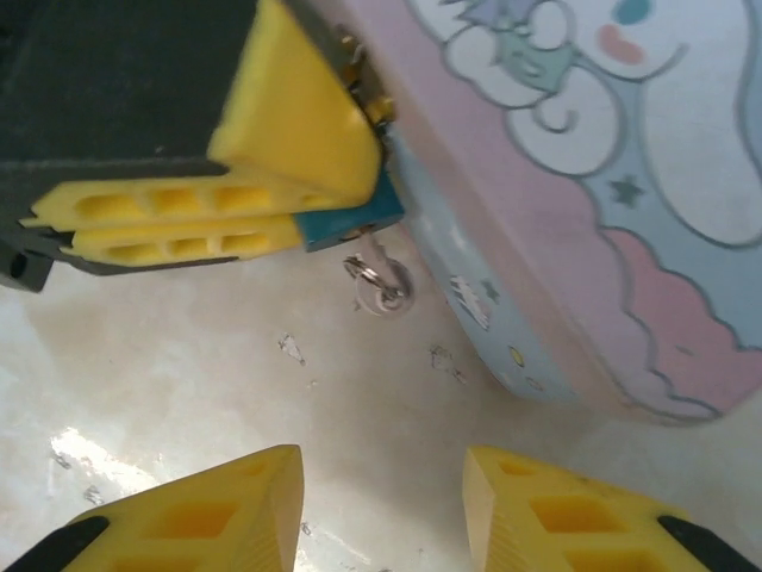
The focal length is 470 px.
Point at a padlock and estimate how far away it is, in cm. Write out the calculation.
Position in the image: (353, 222)
Edge pixels: (303, 238), (395, 192)
Span in the image = sqrt((395 - 303)^2 + (238 - 192)^2) = 103 px
True span: about 2.4 cm
Distance from the camera = focal length * true span / span in the image = 470 * 2.4 / 103 = 11.0 cm
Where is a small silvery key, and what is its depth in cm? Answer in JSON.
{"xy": [385, 285], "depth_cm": 16.2}
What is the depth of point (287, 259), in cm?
16.5
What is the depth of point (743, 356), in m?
0.07
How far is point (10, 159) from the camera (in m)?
0.07
